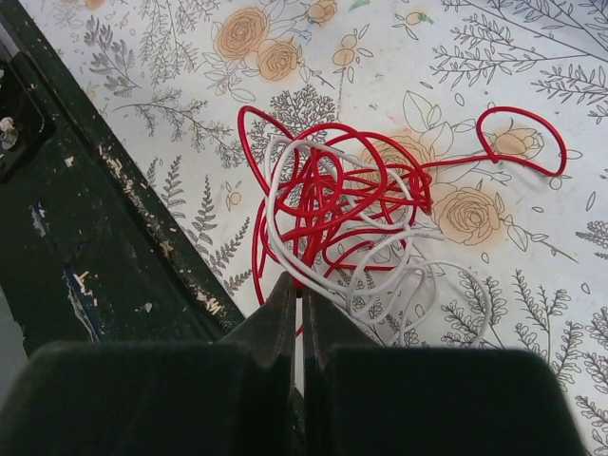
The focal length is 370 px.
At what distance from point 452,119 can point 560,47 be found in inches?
2.19

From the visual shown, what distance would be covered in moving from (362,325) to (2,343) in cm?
26.7

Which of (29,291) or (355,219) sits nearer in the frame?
(355,219)

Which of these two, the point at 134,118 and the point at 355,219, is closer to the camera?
the point at 355,219

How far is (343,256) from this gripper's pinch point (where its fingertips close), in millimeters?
40

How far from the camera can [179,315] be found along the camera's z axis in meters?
0.219

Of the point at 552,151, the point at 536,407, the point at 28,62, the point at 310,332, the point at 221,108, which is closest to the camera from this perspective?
the point at 536,407

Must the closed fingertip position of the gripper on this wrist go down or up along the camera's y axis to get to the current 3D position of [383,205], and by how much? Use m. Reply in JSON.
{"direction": "up", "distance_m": 0.032}

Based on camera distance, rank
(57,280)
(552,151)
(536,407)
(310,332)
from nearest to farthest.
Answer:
(536,407), (310,332), (552,151), (57,280)

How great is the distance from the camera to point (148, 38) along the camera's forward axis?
11.13 inches

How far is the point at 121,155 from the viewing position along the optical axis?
281 millimetres

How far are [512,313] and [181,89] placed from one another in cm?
23.9

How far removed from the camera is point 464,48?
7.34 inches

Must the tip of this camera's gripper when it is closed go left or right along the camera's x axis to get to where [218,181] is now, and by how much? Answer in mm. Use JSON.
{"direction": "left", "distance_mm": 51}

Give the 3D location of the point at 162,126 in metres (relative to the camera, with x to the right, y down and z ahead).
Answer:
(-0.097, -0.072, 0.254)

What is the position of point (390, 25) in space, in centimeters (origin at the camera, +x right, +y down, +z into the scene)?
(4.8, -11.5, 20.5)

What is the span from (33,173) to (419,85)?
306 mm

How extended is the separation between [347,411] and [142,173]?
255mm

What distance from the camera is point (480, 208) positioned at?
167 mm

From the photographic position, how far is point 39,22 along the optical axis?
350 millimetres

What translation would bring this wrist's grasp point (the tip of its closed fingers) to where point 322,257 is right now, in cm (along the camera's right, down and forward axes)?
(1.1, -0.6, 3.9)

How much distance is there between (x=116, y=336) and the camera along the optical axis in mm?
232

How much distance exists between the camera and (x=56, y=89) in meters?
0.322

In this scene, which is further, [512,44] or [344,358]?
[512,44]

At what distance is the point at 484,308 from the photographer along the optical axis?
0.157 meters

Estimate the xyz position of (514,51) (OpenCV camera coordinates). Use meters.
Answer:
(0.101, -0.086, 0.177)

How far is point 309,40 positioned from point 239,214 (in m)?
0.113
